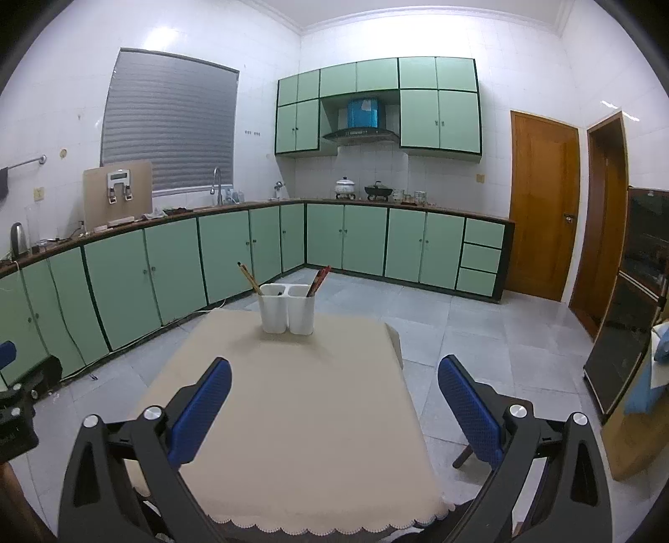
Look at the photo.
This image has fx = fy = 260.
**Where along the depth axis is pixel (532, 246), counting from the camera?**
7.1 ft.

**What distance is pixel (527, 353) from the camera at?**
4.4 ft.

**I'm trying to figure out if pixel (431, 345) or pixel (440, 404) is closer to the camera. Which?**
Pixel (440, 404).

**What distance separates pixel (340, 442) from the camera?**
1.2 ft.

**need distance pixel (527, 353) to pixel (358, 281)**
5.6 ft.

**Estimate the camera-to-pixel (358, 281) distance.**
8.5 ft.

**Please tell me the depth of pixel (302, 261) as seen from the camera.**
9.5 ft.

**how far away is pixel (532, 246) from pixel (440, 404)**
7.4 ft.

